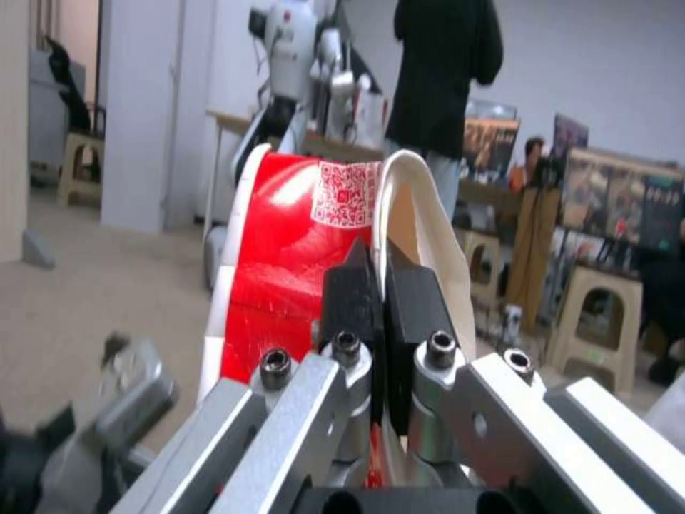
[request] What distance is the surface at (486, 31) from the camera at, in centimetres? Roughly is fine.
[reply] 125 centimetres.
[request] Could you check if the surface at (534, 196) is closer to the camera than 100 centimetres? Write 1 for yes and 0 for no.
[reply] 0
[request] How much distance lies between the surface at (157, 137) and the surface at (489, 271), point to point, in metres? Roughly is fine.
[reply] 1.97 metres.
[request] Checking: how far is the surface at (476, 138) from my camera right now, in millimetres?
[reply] 2175 millimetres.
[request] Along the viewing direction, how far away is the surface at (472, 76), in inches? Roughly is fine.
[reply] 52 inches.
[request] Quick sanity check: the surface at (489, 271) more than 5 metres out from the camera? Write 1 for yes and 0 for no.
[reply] 0
